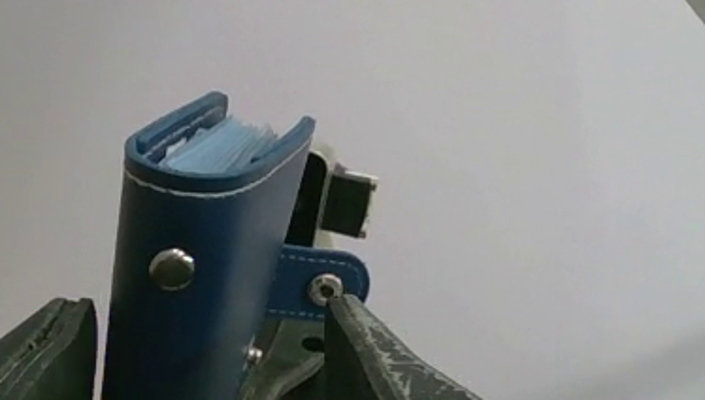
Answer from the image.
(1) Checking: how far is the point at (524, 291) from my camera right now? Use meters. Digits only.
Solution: 0.810
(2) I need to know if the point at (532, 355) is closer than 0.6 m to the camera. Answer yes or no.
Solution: no
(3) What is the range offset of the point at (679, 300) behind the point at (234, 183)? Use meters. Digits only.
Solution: 0.715
